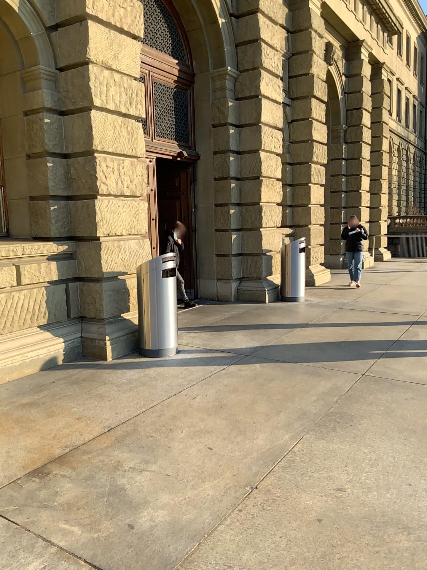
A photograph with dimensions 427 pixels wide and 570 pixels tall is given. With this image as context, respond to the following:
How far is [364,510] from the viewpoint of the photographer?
8.86 ft

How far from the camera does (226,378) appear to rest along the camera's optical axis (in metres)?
4.92

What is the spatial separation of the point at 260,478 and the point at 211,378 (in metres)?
1.93

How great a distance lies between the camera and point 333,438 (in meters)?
3.55

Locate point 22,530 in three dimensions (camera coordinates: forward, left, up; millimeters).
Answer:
(2598, 1048, -1381)

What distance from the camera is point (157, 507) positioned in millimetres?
2764

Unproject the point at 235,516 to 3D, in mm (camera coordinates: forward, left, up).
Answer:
(2670, -131, -1344)

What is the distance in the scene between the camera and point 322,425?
3793 mm

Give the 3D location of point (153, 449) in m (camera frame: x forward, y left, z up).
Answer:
(3.44, 0.43, -1.25)

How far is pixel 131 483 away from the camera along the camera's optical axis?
3016 mm

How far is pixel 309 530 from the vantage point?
255 cm

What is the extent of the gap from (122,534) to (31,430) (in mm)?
1519

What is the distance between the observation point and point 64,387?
4648mm

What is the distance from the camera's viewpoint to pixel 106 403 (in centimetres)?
429

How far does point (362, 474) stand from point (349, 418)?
85 cm
